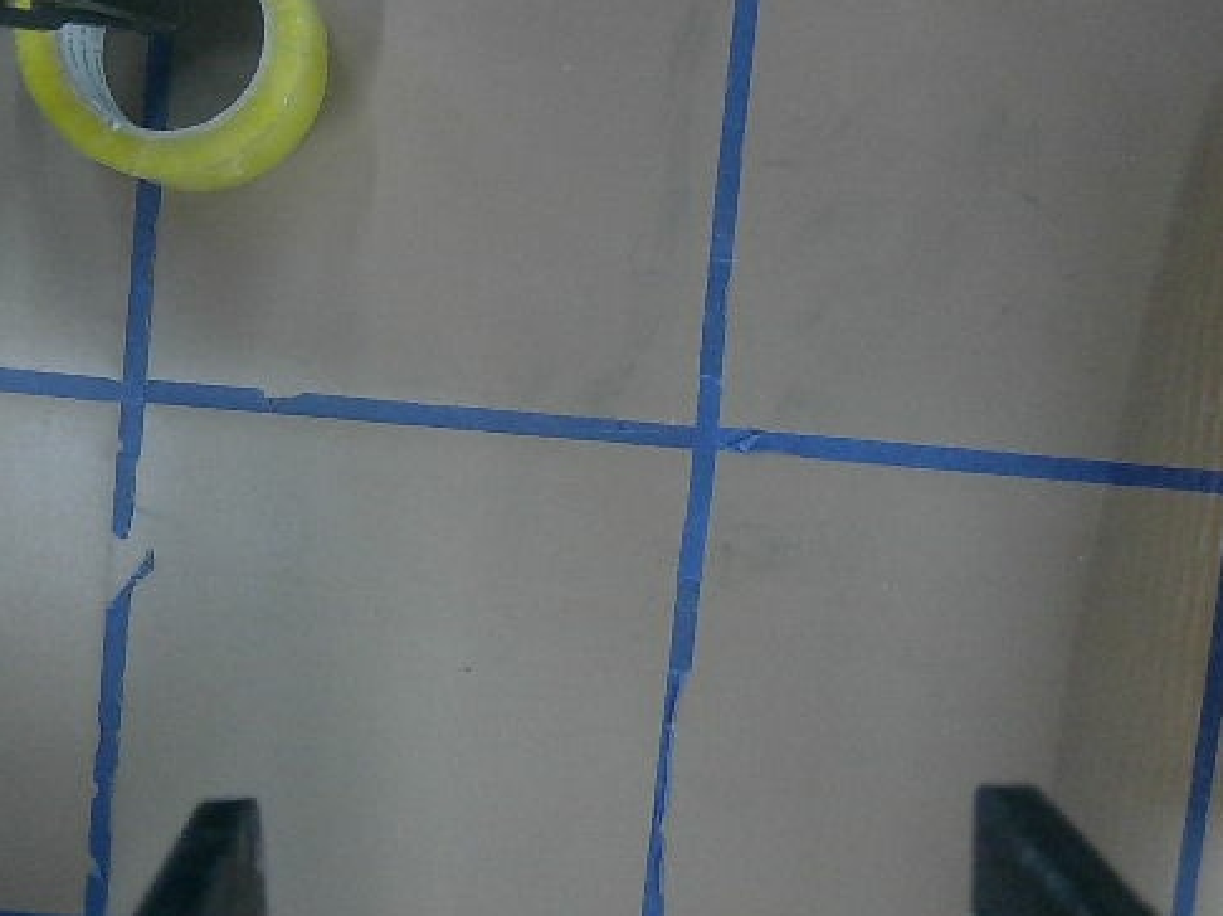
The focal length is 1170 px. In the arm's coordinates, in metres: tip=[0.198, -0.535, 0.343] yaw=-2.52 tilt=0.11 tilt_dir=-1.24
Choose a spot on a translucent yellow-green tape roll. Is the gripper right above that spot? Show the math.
Translucent yellow-green tape roll: at (235, 144)
Where the gripper would land: (536, 533)
Gap right in the image ≈ -0.110 m
Gap up in the image ≈ 0.155 m
Image right, in the arm's axes = (cos(yaw), sin(yaw)) = (cos(-2.52), sin(-2.52)) = (-0.813, -0.582)
Image up, in the arm's axes = (-sin(yaw), cos(yaw)) = (0.582, -0.813)
Move = gap right · image right + gap up · image up = -0.110 · (-0.813, -0.582) + 0.155 · (0.582, -0.813) = (0.180, -0.062) m
New position = tip + move = (0.198, -0.535) + (0.180, -0.062) = (0.378, -0.597) m
Distance to move = √(0.180² + (-0.062)²) = 0.190 m
Lined up (within 0.02 m)? 0.190 ≥ 0.02, so no
